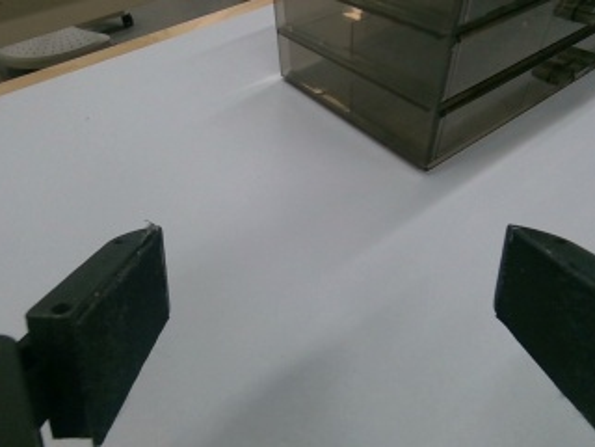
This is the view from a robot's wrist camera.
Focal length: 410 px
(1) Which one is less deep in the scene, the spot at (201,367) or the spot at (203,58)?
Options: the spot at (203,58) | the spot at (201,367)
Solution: the spot at (201,367)
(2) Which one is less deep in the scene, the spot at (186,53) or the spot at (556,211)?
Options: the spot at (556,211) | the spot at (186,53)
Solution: the spot at (556,211)
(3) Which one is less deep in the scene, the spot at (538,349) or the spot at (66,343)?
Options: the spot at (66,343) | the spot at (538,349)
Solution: the spot at (66,343)
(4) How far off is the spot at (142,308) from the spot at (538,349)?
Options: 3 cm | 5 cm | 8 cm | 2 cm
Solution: 8 cm
